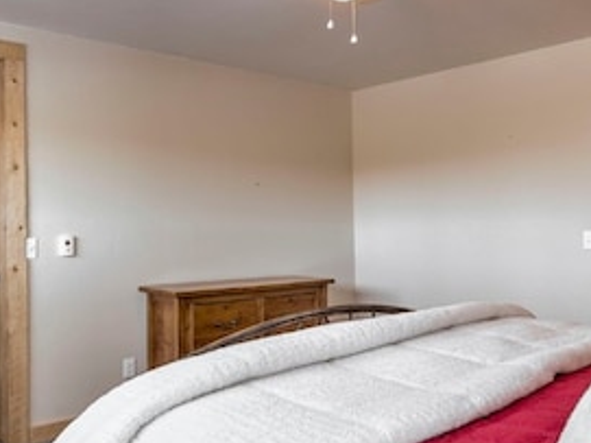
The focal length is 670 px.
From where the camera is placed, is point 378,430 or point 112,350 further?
point 112,350

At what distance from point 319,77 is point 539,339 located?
3365 mm

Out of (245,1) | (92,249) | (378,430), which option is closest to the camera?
(378,430)

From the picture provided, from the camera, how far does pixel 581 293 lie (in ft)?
13.3

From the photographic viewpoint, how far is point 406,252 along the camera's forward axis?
17.1 feet

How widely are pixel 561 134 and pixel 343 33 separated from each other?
154 centimetres

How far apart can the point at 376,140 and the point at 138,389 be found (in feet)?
13.4

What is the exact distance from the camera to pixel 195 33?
400cm

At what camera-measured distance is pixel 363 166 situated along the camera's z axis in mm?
5561

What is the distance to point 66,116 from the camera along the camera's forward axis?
13.3ft

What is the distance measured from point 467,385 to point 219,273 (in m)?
3.21

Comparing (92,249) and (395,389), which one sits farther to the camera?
(92,249)

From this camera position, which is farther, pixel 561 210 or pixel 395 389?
pixel 561 210

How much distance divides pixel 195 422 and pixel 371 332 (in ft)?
2.43

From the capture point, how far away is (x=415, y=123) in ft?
16.8

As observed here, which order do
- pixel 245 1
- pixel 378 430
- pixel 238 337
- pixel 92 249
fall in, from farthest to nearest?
pixel 92 249, pixel 245 1, pixel 238 337, pixel 378 430

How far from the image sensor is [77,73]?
162 inches

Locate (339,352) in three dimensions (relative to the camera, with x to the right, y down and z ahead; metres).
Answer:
(0.13, 0.38, 1.95)

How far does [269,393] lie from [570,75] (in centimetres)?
333

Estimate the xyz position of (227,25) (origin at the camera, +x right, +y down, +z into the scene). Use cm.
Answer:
(-37, -111, 381)

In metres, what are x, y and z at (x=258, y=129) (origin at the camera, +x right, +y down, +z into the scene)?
(-0.26, -0.69, 5.02)

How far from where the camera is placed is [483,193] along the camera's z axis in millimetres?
4621

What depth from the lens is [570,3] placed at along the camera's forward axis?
3365 mm
